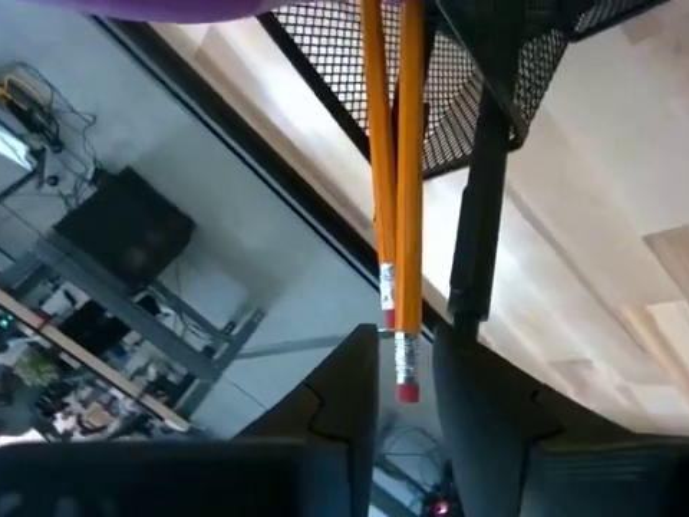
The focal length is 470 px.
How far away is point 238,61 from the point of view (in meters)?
0.327

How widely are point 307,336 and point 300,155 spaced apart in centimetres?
283.4

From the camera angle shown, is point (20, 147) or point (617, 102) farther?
point (20, 147)

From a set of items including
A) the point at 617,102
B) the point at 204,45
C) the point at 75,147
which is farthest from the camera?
the point at 75,147

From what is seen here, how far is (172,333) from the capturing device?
2.921m

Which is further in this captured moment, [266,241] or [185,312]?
[185,312]

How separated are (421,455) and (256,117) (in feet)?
11.254

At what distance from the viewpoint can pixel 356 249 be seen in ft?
1.266

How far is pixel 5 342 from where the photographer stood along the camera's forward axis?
293.4 centimetres

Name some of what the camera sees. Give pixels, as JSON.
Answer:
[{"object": "orange pencils", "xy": [396, 187]}]

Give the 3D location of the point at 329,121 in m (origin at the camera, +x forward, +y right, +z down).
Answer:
(0.318, -0.010, -0.093)

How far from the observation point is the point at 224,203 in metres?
2.467

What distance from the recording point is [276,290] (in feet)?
9.389

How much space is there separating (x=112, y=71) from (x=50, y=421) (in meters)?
2.060

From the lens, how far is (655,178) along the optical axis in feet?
0.728

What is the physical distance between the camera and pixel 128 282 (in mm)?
2562

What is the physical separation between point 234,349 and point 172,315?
1.690 ft

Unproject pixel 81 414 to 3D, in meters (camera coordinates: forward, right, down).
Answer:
(2.828, -1.578, 0.935)
